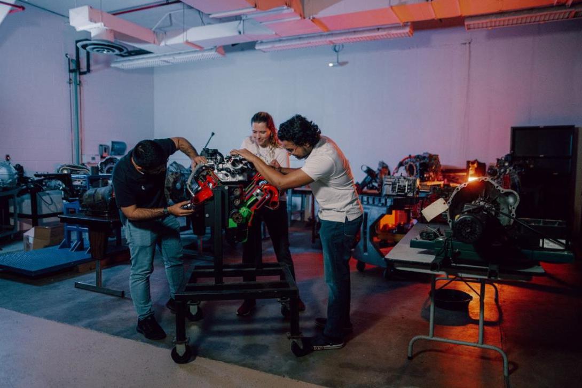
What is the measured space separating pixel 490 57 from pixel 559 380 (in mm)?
5229

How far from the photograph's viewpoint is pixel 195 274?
249 centimetres

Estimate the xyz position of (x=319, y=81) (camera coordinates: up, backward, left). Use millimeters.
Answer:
(2058, -7199, -522)

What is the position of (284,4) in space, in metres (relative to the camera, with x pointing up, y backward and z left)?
(2.30, -4.79, 0.07)

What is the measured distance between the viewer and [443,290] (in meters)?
3.29

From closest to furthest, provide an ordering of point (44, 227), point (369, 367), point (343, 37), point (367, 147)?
point (369, 367) < point (44, 227) < point (343, 37) < point (367, 147)

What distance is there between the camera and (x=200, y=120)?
8.38 meters

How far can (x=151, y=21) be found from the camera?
22.7 ft

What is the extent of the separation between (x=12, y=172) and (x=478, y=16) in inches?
244

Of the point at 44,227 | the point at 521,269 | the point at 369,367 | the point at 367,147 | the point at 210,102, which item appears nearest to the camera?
the point at 521,269

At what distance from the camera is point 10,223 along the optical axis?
6156 millimetres

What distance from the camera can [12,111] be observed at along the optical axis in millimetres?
6004

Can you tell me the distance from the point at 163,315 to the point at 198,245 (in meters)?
1.81

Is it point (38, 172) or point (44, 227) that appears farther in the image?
point (38, 172)

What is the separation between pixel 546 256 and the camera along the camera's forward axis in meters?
1.75

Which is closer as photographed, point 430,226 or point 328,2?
point 430,226

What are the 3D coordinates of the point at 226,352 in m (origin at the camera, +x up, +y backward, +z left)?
(-0.96, -2.38, 0.39)

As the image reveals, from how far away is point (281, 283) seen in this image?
231 centimetres

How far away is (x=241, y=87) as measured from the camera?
7.92 meters

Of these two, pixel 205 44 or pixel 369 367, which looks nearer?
pixel 369 367

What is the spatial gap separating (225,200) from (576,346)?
7.80ft

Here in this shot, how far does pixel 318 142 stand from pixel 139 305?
5.05 feet

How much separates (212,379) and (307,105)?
5.93 metres
